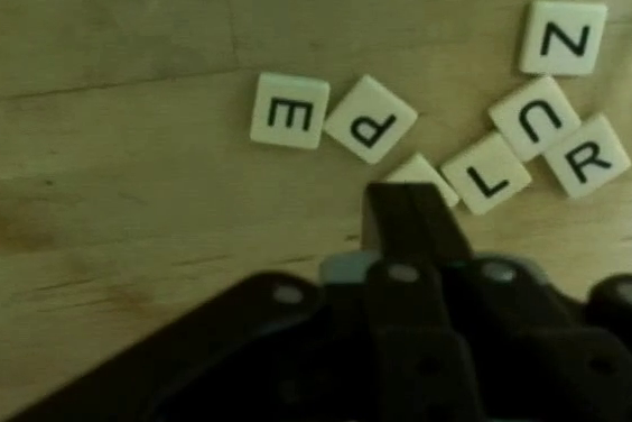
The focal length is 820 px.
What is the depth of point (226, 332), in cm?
11.0
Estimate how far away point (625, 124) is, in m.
0.22
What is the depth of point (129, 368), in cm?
10.3
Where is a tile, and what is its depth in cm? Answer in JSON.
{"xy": [370, 120], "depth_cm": 21.9}
